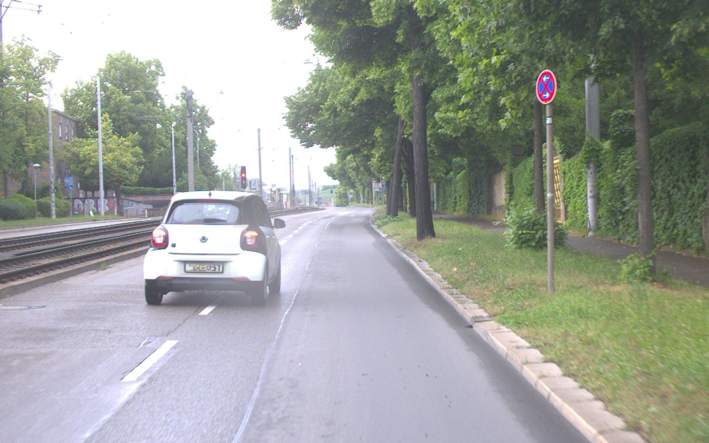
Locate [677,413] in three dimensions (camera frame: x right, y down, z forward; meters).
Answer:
(1.96, 1.16, 8.24)

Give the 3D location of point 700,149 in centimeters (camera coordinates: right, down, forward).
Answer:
(709, -146, 2784)

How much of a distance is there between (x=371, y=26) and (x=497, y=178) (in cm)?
3035

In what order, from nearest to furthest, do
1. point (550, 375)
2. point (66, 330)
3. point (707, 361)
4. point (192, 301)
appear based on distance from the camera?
point (707, 361), point (550, 375), point (66, 330), point (192, 301)

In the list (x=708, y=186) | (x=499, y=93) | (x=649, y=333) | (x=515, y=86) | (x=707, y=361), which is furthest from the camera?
(x=499, y=93)

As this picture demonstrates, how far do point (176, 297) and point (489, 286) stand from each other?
15.1ft

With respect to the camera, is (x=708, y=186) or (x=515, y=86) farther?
(x=708, y=186)

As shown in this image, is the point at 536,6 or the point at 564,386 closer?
the point at 564,386

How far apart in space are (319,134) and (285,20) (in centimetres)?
3231

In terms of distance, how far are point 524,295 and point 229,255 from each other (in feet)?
12.3

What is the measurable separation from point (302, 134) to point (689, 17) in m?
53.6

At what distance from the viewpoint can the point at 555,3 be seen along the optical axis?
18.3 m

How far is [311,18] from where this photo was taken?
35880 mm

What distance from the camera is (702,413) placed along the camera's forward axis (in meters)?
8.17

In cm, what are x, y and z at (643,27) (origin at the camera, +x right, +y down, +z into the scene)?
(359, -239, 1685)

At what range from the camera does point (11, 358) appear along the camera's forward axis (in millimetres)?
12859

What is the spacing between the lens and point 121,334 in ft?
48.8

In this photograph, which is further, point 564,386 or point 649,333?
point 649,333

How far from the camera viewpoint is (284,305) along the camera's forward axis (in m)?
18.5

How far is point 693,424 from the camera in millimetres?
7821

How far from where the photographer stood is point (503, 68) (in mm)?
24589

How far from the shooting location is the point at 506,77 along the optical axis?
25.7 m

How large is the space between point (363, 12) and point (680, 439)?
29026 millimetres
